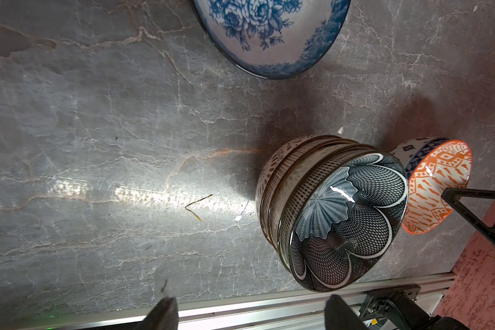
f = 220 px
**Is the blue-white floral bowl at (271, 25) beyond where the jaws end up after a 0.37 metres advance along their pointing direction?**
No

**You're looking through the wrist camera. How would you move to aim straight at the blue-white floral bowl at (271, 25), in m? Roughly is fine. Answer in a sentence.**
The offset is 0.02 metres to the right and 0.11 metres up.

